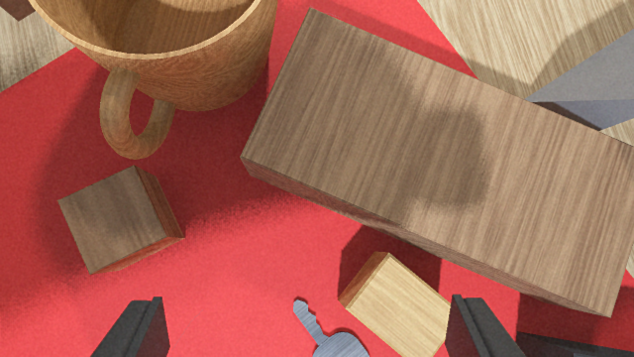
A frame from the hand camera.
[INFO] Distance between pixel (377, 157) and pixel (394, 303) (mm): 63
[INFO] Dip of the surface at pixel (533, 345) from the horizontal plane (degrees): 90
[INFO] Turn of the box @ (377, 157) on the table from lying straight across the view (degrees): 23
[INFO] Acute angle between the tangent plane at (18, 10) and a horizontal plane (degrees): 90
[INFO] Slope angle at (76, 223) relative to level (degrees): 0
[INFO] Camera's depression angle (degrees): 81
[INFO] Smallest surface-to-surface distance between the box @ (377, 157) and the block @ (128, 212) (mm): 43
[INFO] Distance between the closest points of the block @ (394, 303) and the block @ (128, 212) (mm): 82
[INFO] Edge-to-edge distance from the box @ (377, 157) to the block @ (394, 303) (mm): 10
